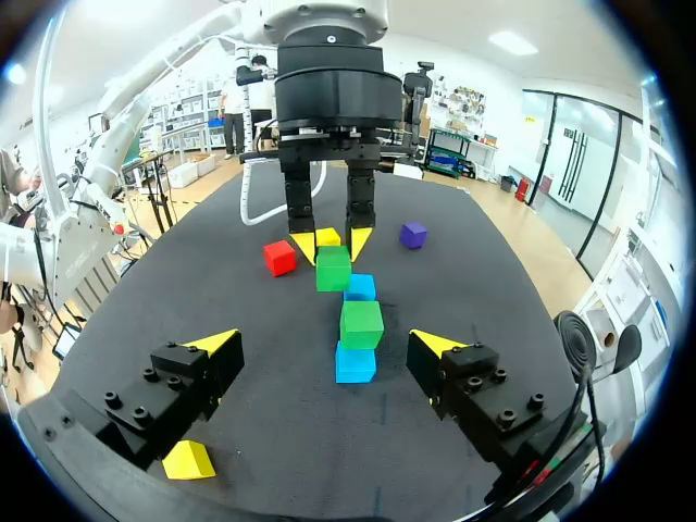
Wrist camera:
(1) Which is closer to where the photo was taken from, point (213, 157) or point (373, 245)?
Solution: Point (373, 245)
(2) What's the range from the camera to point (166, 293)? (in inches)
Solution: 9.4 inches
(3) What distance separates point (168, 136) from the camera? (in inches)
Solution: 80.8 inches
(4) Let me check the distance from point (168, 136) to point (166, 293). (in inches)
Solution: 118.1 inches
(5) Please report the distance between the lens and point (230, 305). (in inches)
Solution: 9.4 inches
(6) Tell me how far into the scene point (508, 222) sits, measured from the camera. (in inches)
Solution: 90.1 inches
(7) Measure the straight-line distance from point (473, 283) to point (508, 222). (in inches)
Solution: 113.3 inches
(8) How far is it from point (373, 245) over to point (230, 305)? (in inches)
Solution: 8.8 inches
